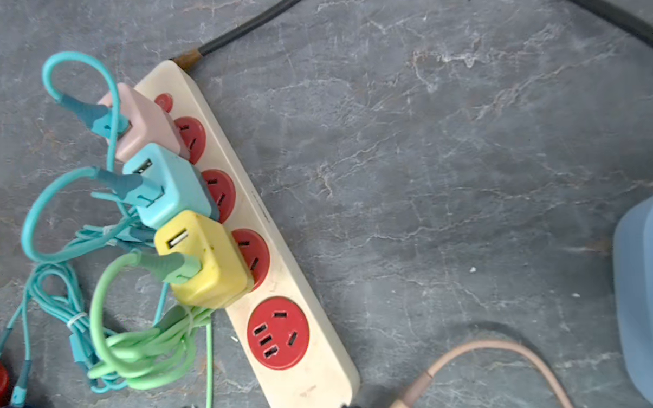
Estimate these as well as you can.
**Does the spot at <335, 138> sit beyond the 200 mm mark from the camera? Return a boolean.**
True

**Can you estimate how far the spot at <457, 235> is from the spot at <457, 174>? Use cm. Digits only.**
3.4

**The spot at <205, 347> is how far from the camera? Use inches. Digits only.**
9.3

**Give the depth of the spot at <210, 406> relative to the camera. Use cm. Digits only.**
22.6

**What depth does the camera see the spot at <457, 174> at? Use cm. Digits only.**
23.0

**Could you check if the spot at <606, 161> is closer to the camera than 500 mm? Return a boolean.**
True

